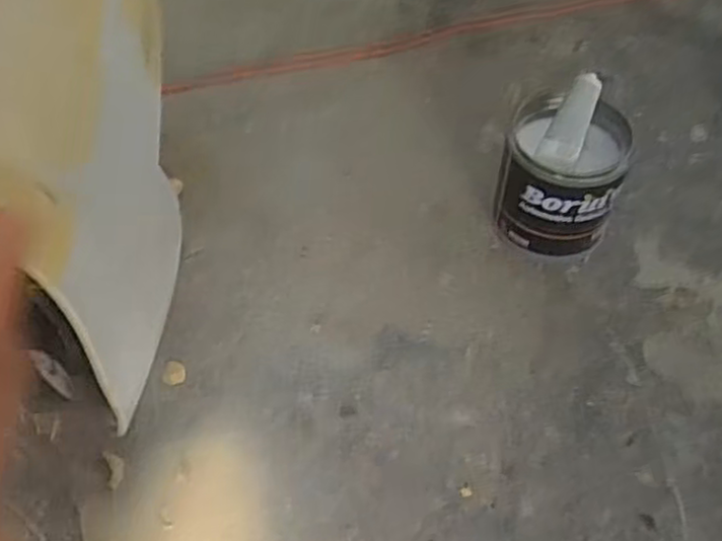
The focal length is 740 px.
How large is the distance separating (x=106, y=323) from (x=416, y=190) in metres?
0.55

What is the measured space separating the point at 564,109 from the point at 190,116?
0.56m

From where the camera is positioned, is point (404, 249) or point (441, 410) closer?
point (441, 410)

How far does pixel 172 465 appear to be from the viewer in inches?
31.11

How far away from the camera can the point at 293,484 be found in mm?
782

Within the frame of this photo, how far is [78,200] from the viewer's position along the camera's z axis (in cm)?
45.1

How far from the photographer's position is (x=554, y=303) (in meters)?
0.94

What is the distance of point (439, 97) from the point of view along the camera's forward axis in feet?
3.82

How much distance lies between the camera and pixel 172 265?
66.3 centimetres

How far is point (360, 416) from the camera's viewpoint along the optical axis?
0.83 meters

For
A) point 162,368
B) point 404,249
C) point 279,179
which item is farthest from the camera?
point 279,179

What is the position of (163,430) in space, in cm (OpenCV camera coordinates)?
(-21.7, 17.6, 81.8)

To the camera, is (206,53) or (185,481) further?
(206,53)

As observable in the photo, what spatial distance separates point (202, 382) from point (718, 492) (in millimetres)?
572

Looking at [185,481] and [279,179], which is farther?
[279,179]

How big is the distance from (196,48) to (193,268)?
0.43m

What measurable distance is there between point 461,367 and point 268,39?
0.67m

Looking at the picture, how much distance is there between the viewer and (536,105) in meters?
0.92

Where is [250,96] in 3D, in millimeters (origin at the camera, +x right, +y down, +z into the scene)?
(-172, -272, 1163)

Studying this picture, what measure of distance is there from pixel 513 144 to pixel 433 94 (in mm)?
293

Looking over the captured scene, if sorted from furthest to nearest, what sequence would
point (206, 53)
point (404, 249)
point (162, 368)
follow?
point (206, 53), point (404, 249), point (162, 368)

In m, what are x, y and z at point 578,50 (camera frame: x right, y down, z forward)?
(0.361, -0.366, 1.233)

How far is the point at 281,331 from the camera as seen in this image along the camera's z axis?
0.90m
